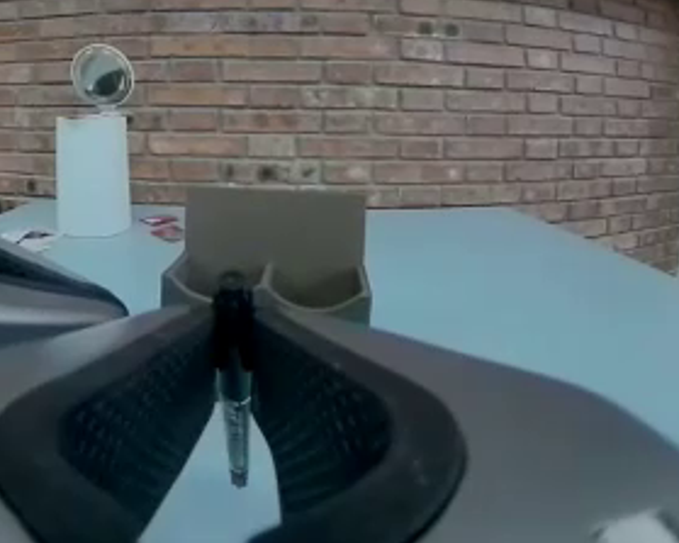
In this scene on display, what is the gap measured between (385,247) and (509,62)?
0.595 meters

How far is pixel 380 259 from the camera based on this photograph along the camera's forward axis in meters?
0.603

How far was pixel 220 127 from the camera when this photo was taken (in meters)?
0.726

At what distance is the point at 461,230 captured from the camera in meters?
0.763

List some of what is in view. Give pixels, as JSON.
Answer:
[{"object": "thin dark pen", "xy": [232, 390]}]

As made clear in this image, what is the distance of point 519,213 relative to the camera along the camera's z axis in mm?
901

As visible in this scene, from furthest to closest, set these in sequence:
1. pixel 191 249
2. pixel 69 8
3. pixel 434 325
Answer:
pixel 69 8 → pixel 434 325 → pixel 191 249

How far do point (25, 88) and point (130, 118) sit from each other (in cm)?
29.0

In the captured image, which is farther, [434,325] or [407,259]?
[407,259]

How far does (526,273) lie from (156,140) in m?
0.746

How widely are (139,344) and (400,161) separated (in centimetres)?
83.4

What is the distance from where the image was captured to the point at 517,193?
95.4cm

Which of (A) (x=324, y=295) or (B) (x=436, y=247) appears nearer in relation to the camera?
(A) (x=324, y=295)

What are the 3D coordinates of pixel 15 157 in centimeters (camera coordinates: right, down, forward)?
(-76.6, -21.8, 63.5)

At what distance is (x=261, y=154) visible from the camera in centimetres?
77.2

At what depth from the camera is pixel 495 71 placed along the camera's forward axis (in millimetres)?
818

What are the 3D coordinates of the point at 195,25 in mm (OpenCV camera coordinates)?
(-291, -513, 618)

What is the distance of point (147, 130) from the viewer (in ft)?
2.260
